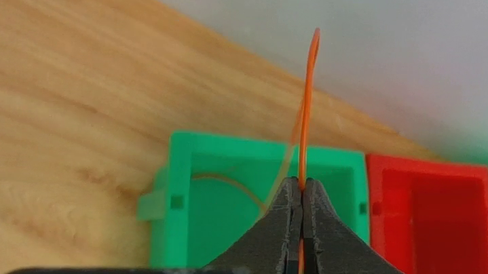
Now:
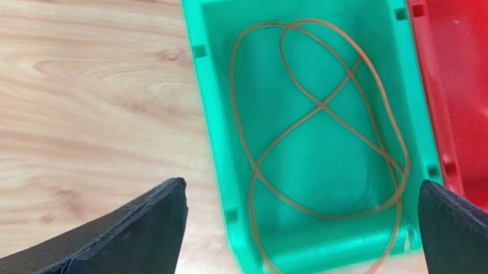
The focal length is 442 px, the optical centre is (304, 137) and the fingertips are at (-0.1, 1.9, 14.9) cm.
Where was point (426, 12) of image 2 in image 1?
[383, 212]
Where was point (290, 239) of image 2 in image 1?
out of view
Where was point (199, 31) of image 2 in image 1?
[183, 179]
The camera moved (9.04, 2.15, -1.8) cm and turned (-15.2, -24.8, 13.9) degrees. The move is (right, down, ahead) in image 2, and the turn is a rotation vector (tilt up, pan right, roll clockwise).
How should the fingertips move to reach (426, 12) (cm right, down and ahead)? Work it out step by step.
Same point in image 1: (383, 212)
Lens distortion: small
Corrected for the turn = (383, 212) rotated by (15.2, 24.8, -13.9) degrees = (616, 44)
Shift in x = 616 − 426 = 190 px
Pixels from centre = 616 − 304 = 312 px
Depth = (focal length × move right − pixels from centre × move ahead) ÷ shift = (442 × 9.04 − 312 × (-1.8)) ÷ 190 = (3995.68 − (-561.6)) ÷ 190 = 4557.28 ÷ 190 = 24.0 cm
Right of the camera = (x − centre x) × depth ÷ focal length = (426 − 304) × 24.0 ÷ 442 = 6.6 cm
Down from the camera = (y − centre y) × depth ÷ focal length = (12 − 137) × 24.0 ÷ 442 = -6.8 cm
Offset = (right, down, depth) − fingertips = (6.6, -6.8, 24.0) − (-0.1, 1.9, 14.9) = (6.7, -8.7, 9.1) cm
Would the fingertips close on that exact spot? no
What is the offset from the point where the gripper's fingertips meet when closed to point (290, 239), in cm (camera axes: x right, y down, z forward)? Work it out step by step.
Same point in image 1: out of view, so can't triangulate
Estimated depth ≈ 29.3 cm
Right of the camera = (x − centre x) × depth ÷ focal length = (290 − 304) × 29.3 ÷ 442 = -0.9 cm
Down from the camera = (y − centre y) × depth ÷ focal length = (239 − 137) × 29.3 ÷ 442 = 6.8 cm
Offset = (right, down, depth) − fingertips = (-0.9, 6.8, 29.3) − (-0.1, 1.9, 14.9) = (-0.8, 4.9, 14.4) cm
Would the fingertips close on that exact spot? no
